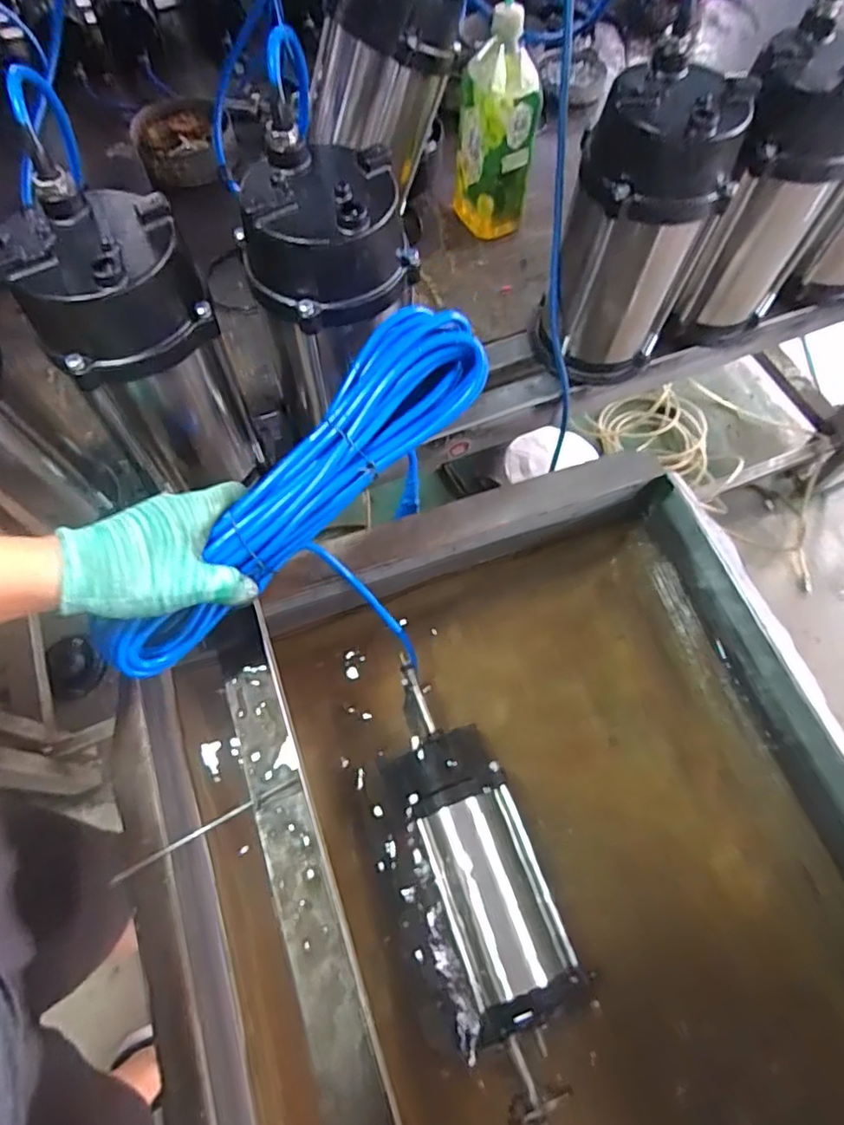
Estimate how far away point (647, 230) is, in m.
0.515
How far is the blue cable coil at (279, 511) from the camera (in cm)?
44.9
